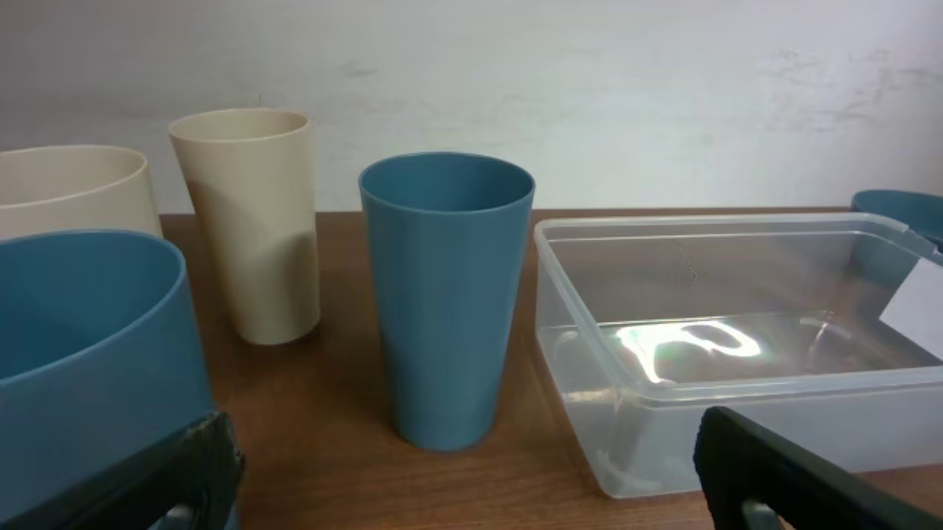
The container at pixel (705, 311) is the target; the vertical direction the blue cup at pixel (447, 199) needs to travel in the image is down.
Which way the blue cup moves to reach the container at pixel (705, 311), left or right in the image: right.
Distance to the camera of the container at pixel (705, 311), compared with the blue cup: farther.
